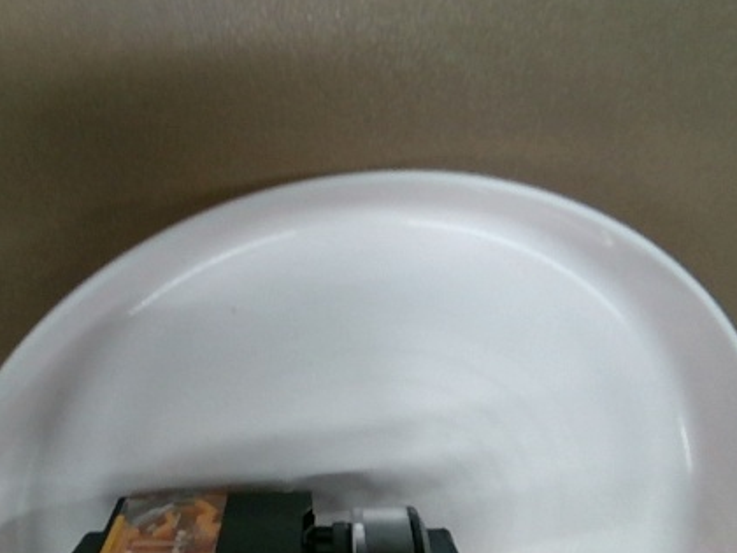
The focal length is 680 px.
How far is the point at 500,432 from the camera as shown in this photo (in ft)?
0.514

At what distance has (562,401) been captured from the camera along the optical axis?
156 mm

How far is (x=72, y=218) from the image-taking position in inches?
5.05

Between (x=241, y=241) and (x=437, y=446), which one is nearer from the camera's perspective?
(x=241, y=241)

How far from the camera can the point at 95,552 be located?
0.133 meters

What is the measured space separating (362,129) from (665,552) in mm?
129

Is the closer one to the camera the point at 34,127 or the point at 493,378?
the point at 34,127

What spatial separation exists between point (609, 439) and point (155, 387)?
0.342 feet

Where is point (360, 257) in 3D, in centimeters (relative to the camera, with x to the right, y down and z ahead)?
(-0.2, -0.4, 13.5)

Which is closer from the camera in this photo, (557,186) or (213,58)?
(213,58)

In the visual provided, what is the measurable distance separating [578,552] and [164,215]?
130 millimetres

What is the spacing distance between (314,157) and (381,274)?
2.7 centimetres

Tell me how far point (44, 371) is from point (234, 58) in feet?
0.228

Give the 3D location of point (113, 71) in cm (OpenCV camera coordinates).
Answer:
(-4.7, -3.8, 12.2)

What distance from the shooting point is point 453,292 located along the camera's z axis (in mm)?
142

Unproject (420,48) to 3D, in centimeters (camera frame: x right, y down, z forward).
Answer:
(1.0, -4.3, 13.2)

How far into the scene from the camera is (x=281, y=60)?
0.419ft

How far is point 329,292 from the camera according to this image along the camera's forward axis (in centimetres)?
13.7

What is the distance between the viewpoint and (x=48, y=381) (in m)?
0.127

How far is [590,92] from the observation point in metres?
0.142
